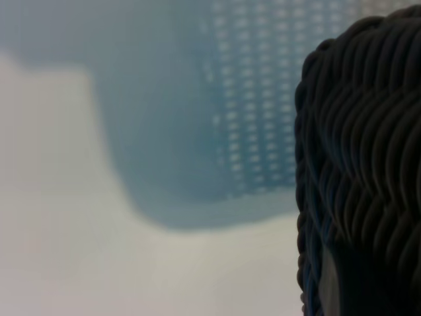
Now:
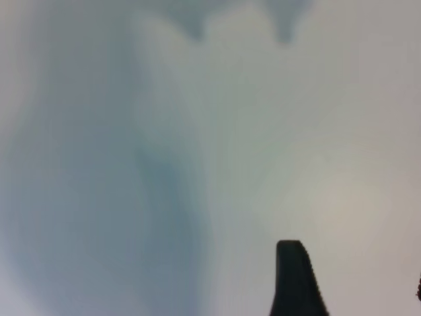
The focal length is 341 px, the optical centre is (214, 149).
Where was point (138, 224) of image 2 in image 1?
out of view
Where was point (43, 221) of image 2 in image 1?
out of view
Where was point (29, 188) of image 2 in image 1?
out of view
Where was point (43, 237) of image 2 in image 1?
out of view
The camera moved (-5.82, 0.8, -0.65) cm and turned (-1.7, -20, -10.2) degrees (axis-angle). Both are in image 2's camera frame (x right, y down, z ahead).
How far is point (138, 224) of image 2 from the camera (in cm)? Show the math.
Same point in image 1: out of view, so can't triangulate
Estimated depth ≈ 19.1 cm
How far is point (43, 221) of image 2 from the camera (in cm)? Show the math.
Same point in image 1: out of view, so can't triangulate
Estimated depth ≈ 19.4 cm
